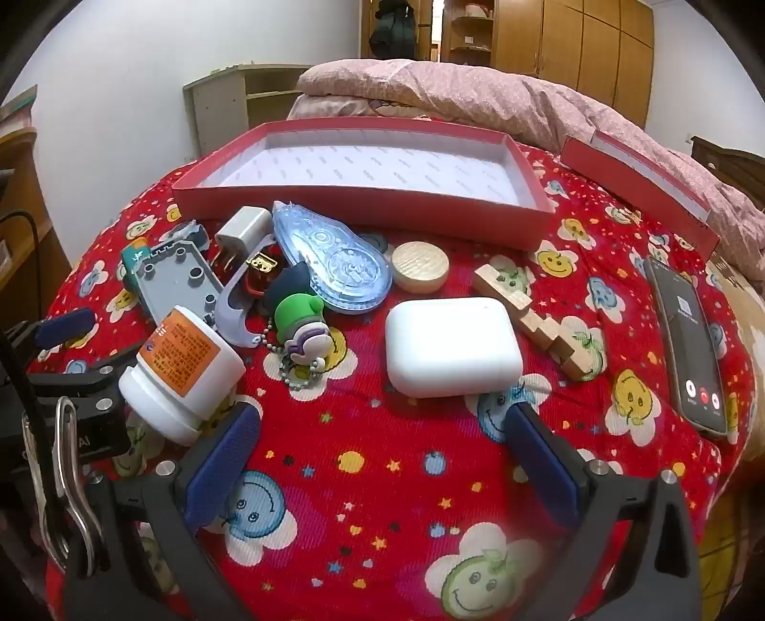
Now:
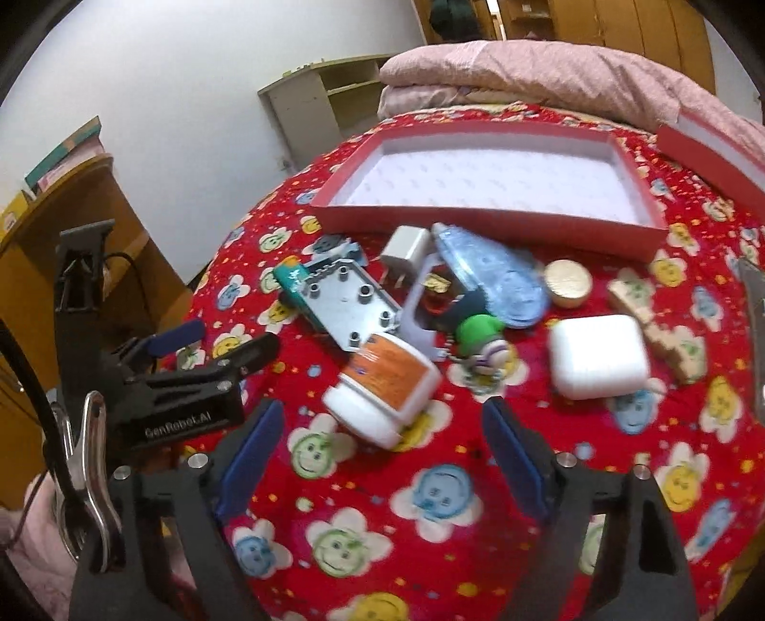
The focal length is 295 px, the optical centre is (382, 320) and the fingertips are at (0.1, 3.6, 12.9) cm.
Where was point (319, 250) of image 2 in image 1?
[170, 234]
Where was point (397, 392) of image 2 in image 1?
[179, 373]
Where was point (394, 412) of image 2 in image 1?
[179, 398]
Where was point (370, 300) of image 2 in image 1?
[199, 283]
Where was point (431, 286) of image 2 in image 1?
[256, 265]
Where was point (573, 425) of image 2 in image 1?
[414, 430]
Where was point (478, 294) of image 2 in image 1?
[300, 272]
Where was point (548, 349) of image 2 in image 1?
[385, 337]
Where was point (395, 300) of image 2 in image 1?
[221, 281]
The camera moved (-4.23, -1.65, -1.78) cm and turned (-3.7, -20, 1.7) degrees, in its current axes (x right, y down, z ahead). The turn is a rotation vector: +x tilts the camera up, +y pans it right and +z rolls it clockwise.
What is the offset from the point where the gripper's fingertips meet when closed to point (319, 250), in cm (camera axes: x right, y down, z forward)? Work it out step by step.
Match in image 1: (170, 234)
Lens distortion: too large to triangulate
Depth by eye ≈ 25.1 cm
Right of the camera ≈ -5.6 cm
Down from the camera ≈ -6.2 cm
Offset = (right, down, depth) - fingertips = (-5.6, -6.2, 25.1) - (0.1, 3.6, 12.9) = (-5.7, -9.8, 12.2) cm
Would the fingertips close on that exact spot? no
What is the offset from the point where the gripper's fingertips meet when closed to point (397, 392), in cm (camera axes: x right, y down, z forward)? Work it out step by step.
Match in image 1: (179, 373)
Lens distortion: too large to triangulate
Depth by eye ≈ 12.1 cm
Right of the camera = (x - centre x) * depth / focal length = (397 - 382) * 12.1 / 295 = 0.6 cm
Down from the camera = (y - centre y) * depth / focal length = (392 - 320) * 12.1 / 295 = 3.0 cm
Offset = (right, down, depth) - fingertips = (0.6, 3.0, 12.1) - (0.1, 3.6, 12.9) = (0.5, -0.6, -0.8) cm
Would the fingertips close on that exact spot? yes
